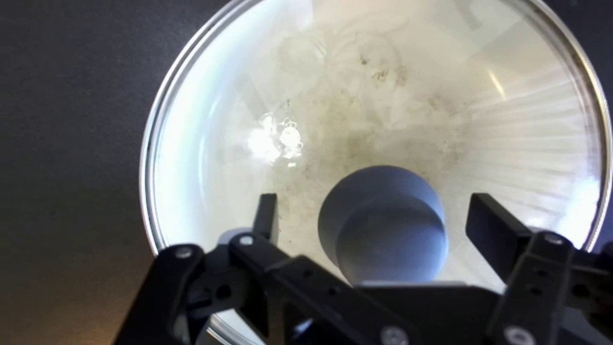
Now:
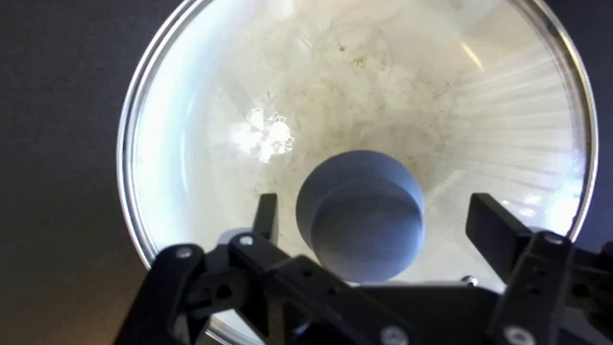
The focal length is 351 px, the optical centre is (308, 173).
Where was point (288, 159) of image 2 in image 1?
[302, 167]
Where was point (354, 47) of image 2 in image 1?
[376, 61]
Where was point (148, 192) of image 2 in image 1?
[166, 191]
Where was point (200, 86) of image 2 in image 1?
[223, 90]
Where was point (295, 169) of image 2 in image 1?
[308, 177]
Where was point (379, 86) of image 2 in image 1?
[397, 100]
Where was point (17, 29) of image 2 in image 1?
[41, 22]
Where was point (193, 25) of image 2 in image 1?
[226, 28]
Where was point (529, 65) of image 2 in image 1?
[549, 88]
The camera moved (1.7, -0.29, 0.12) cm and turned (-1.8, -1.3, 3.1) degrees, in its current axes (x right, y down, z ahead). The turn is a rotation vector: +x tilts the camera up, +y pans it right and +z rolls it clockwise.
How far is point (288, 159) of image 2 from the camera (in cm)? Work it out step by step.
Match in image 1: (302, 167)
Lens distortion: small
With the camera's turn undone = (302, 167) rotated by (1.8, 1.3, -3.1) degrees = (309, 156)
Parallax in x = 309 − 288 = 21 px
Pixels from centre = 309 − 308 = 1 px
Depth = (focal length × move right − pixels from centre × move ahead) / parallax = (351 × 1.7 − 1 × 0.12) / 21 = (596.7 − 0.12) / 21 = 596.58 / 21 = 28.4 cm
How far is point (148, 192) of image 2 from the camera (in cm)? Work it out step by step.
Match in image 1: (166, 191)
Lens distortion: small
With the camera's turn undone = (166, 191) rotated by (1.8, 1.3, -3.1) degrees = (176, 187)
Parallax in x = 176 − 148 = 28 px
Pixels from centre = 176 − 308 = -132 px
Depth = (focal length × move right − pixels from centre × move ahead) / parallax = (351 × 1.7 − (-132) × 0.12) / 28 = (596.7 − (-15.84)) / 28 = 612.54 / 28 = 21.9 cm
